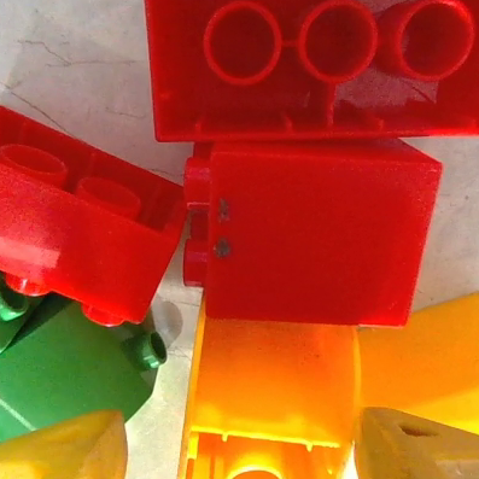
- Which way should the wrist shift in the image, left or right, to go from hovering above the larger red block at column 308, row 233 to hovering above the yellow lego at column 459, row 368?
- Right.
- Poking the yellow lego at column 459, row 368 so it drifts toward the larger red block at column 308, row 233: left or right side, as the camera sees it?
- Right.
